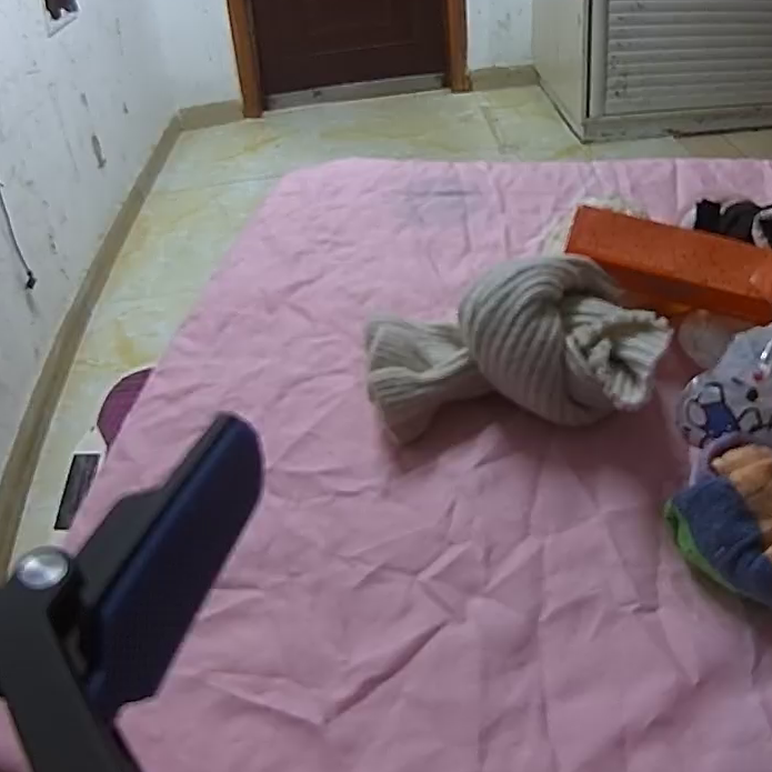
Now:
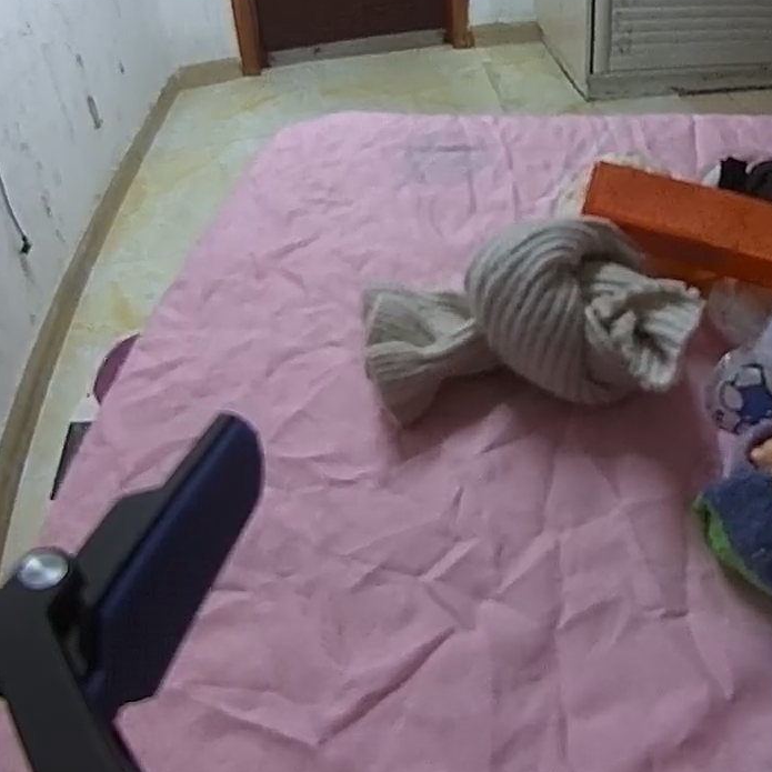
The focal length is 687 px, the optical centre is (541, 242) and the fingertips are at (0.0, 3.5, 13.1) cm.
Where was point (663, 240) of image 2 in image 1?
[639, 276]
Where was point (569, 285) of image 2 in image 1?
[551, 316]
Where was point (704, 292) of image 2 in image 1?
[675, 322]
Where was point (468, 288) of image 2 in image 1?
[461, 320]
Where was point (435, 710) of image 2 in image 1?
[430, 693]
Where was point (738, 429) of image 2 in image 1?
[703, 443]
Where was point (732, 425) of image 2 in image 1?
[698, 440]
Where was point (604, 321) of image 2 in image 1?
[583, 348]
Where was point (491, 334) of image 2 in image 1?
[482, 361]
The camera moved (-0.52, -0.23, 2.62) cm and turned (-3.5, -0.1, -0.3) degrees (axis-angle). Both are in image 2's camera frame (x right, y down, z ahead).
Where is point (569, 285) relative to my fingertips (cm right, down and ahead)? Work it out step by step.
Same point in image 1: (551, 316)
Lens distortion: small
With the camera's turn undone = (551, 316) rotated by (3.5, 0.1, 0.3) degrees = (552, 274)
Disparity in x = 552 - 569 = -17 px
Pixels from centre = 552 - 541 = 11 px
Depth = (focal length * move right - pixels from centre * move ahead) / disparity = (687 * (-0.52) - 11 * 2.62) / (-17) = (-357.24 - 28.82) / (-17) = -386.06 / (-17) = 22.7 cm
Right of the camera = (x - centre x) * depth / focal length = (569 - 541) * 22.7 / 687 = 0.9 cm
Down from the camera = (y - centre y) * depth / focal length = (285 - 242) * 22.7 / 687 = 1.4 cm
From the fingertips = (right, down, depth) - fingertips = (0.9, 1.4, 22.7) - (0.0, 3.5, 13.1) = (0.9, -2.1, 9.6) cm
Would the fingertips close on that exact spot? no
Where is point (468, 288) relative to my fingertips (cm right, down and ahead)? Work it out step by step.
Same point in image 1: (461, 320)
Lens distortion: too large to triangulate
Depth by eye ≈ 22.9 cm
Right of the camera = (x - centre x) * depth / focal length = (468 - 541) * 22.9 / 687 = -2.4 cm
Down from the camera = (y - centre y) * depth / focal length = (288 - 242) * 22.9 / 687 = 1.5 cm
From the fingertips = (right, down, depth) - fingertips = (-2.4, 1.5, 22.9) - (0.0, 3.5, 13.1) = (-2.4, -2.0, 9.8) cm
Would the fingertips close on that exact spot? no
